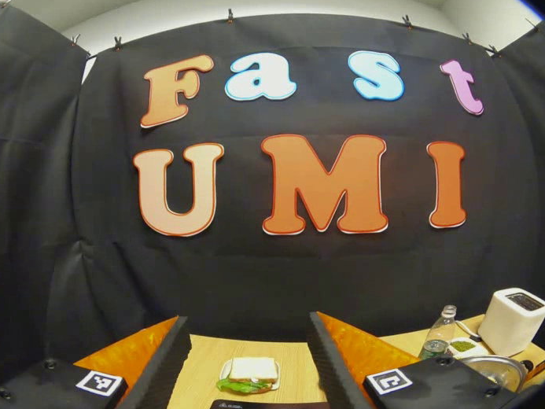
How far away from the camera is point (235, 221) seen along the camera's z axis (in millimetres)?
592

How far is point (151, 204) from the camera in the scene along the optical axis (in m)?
0.615

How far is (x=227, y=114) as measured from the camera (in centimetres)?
60.4

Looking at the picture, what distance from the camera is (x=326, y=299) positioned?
1.909 feet

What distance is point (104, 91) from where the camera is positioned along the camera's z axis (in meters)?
0.648

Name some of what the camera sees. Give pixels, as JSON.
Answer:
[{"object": "small plate", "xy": [225, 374]}]

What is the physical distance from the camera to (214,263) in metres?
0.599

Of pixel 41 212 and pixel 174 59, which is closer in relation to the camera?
pixel 41 212

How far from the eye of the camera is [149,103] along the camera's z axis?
633mm

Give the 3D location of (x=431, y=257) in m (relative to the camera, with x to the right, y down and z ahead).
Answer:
(0.425, 0.156, 0.547)

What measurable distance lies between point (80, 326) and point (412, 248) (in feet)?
3.320

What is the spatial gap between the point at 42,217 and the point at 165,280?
1.429 feet

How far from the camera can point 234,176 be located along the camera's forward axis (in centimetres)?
59.2

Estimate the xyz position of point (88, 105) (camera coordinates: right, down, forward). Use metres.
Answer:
(-0.649, -0.416, 0.644)

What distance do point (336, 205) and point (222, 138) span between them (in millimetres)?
337

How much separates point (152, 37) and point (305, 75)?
64.4 centimetres
